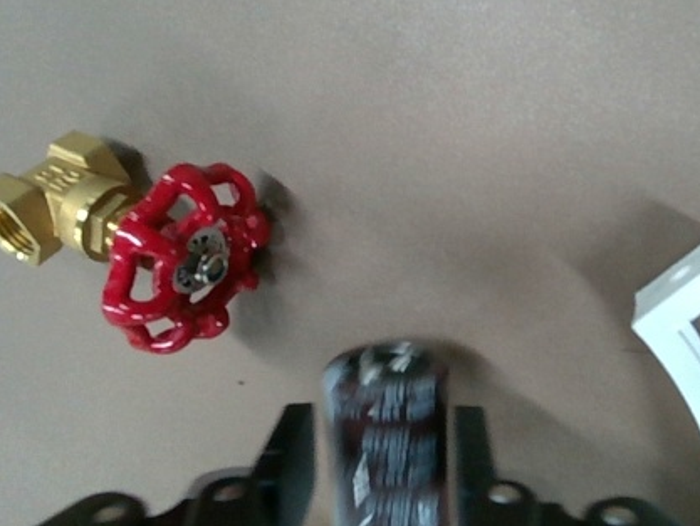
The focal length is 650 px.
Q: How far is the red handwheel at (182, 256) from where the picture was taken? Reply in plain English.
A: The red handwheel at (182, 256) is at a depth of 16.1 cm.
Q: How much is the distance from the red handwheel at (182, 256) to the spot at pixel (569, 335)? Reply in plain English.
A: distance from the red handwheel at (182, 256) to the spot at pixel (569, 335) is roughly 10.0 cm
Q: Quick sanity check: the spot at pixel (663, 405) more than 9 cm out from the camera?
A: Yes
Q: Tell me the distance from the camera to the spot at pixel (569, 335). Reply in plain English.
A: The estimated depth of the spot at pixel (569, 335) from the camera is 16.7 cm.
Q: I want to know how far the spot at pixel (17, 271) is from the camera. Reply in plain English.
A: In camera coordinates, the spot at pixel (17, 271) has a depth of 23.4 cm.
